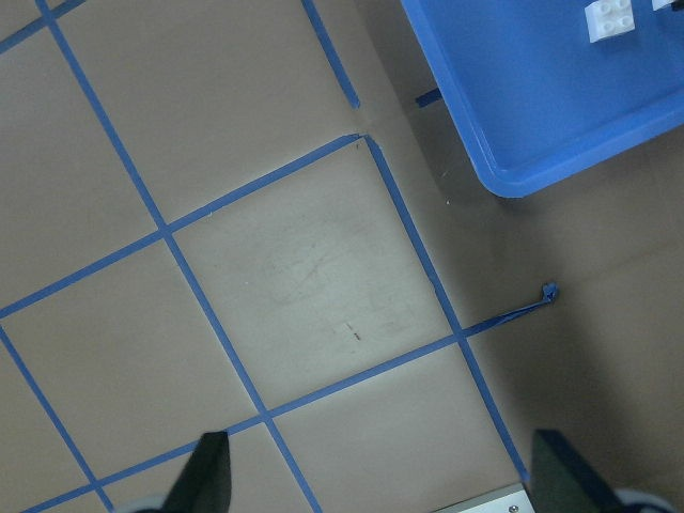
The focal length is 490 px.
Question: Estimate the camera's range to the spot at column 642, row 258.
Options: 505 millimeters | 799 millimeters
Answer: 505 millimeters

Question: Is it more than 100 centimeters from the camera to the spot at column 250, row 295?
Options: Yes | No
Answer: No

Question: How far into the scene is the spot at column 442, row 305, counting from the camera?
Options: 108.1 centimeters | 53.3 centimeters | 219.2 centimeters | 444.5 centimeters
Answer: 53.3 centimeters

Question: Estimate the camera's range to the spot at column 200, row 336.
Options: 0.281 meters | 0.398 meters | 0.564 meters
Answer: 0.564 meters

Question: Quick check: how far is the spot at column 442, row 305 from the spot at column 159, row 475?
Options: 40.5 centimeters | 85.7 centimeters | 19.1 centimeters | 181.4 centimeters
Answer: 40.5 centimeters

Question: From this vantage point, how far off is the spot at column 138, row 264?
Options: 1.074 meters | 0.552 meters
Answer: 0.552 meters

